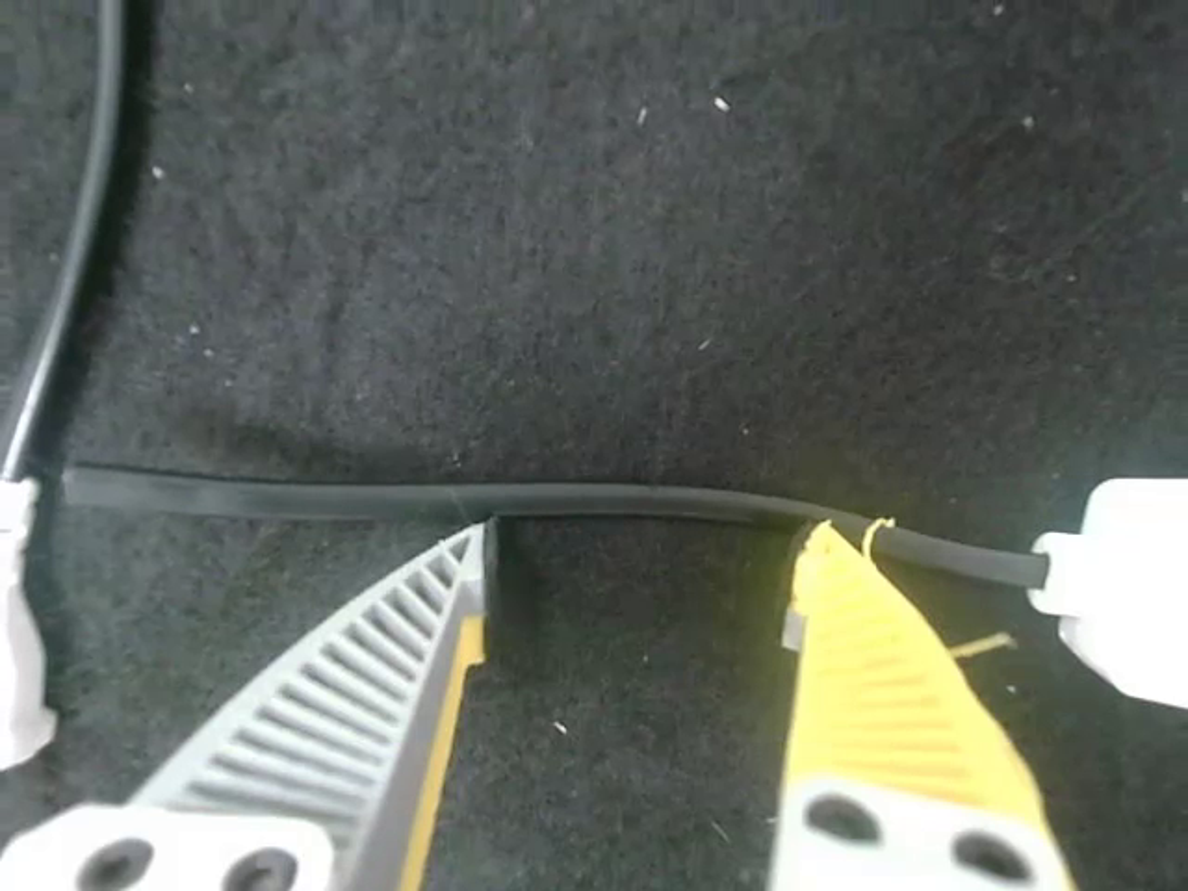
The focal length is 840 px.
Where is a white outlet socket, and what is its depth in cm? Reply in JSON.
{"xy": [1133, 585], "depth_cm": 11.2}
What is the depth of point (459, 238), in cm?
11.3
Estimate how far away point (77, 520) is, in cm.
11.8
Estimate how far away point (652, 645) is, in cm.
12.7
